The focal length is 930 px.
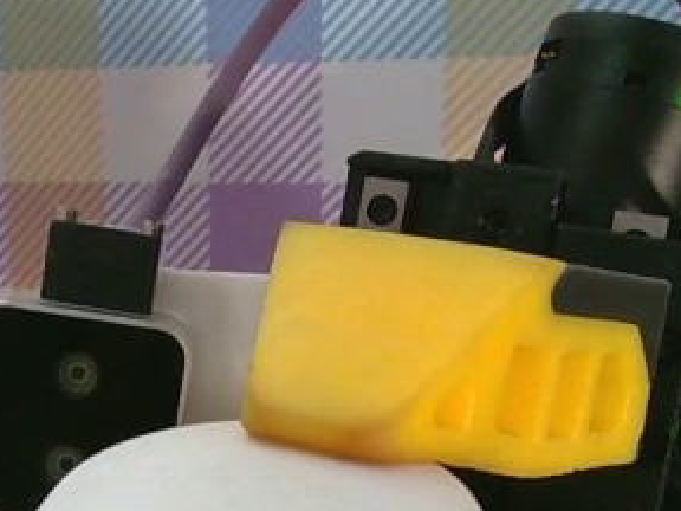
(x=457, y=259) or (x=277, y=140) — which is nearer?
(x=457, y=259)

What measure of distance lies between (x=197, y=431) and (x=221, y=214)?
0.62 m

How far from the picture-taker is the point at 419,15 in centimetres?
67.1

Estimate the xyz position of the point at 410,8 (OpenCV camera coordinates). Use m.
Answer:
(0.048, -0.174, 0.672)

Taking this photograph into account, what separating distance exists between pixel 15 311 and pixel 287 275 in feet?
0.28

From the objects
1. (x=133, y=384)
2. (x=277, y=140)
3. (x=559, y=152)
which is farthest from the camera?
(x=277, y=140)

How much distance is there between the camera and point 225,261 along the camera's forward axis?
716 millimetres

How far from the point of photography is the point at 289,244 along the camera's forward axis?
4.30 inches

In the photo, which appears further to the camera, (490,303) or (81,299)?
(81,299)

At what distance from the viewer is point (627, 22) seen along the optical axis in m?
0.23

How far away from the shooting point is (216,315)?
7.49 inches

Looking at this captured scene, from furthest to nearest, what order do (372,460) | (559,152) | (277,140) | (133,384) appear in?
1. (277,140)
2. (559,152)
3. (133,384)
4. (372,460)

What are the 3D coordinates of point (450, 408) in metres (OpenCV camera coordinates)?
(0.011, 0.016, 0.097)

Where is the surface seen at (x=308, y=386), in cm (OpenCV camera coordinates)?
(-0.3, 1.3, 9.5)

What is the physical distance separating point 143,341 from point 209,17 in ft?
1.85

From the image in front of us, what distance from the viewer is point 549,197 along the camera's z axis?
0.16 metres

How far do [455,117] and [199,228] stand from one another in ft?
0.69

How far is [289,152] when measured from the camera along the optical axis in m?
0.70

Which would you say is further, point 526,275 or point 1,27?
point 1,27

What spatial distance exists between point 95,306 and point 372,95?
1.710ft

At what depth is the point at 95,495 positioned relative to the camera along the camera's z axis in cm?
8.4

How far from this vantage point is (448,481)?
9.1 cm

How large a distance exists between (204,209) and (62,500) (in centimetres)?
63.9
